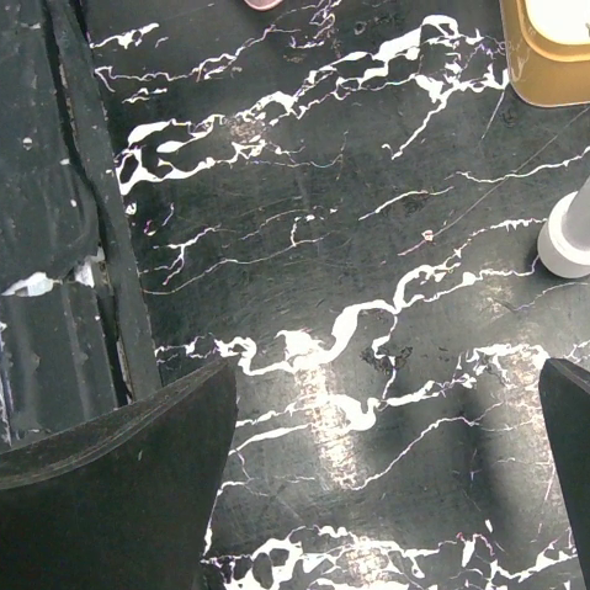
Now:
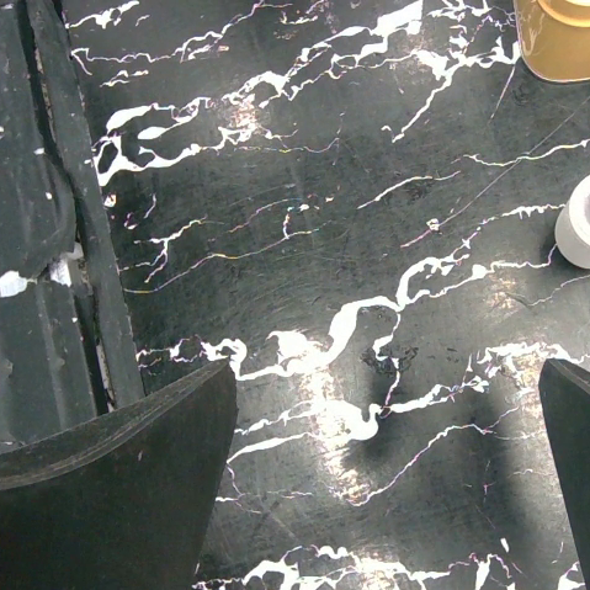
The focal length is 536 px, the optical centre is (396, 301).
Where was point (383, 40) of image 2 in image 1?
[384, 64]
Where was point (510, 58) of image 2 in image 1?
[500, 84]
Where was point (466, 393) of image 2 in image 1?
[455, 389]
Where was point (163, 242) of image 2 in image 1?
[180, 247]
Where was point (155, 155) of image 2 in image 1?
[173, 167]
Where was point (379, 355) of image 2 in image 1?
[378, 353]
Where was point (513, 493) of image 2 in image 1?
[496, 479]
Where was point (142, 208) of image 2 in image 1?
[160, 216]
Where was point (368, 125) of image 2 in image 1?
[370, 143]
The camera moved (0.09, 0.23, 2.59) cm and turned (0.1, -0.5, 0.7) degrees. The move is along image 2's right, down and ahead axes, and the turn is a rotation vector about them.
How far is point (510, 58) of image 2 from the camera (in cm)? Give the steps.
In image 1: (500, 84)
Lens distortion: small
Without the rotation = (500, 84) rotated by (-0.1, 0.5, -0.7) degrees = (502, 83)
Disparity in y = 83 − 58 = 25 px
Pixels from centre = 83 − 301 = -218 px
Depth = (focal length × move down − pixels from centre × move ahead) / disparity = (536 × 0.23 − (-218) × 2.59) / 25 = (123.28 − (-564.62)) / 25 = 687.9 / 25 = 27.5 cm
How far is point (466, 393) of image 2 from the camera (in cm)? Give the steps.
In image 1: (455, 389)
Lens distortion: small
Without the rotation = (455, 389) rotated by (-0.1, 0.5, -0.7) degrees = (461, 389)
Disparity in x = 461 − 466 = -5 px, too small to triangulate
Estimated depth ≈ 25.0 cm
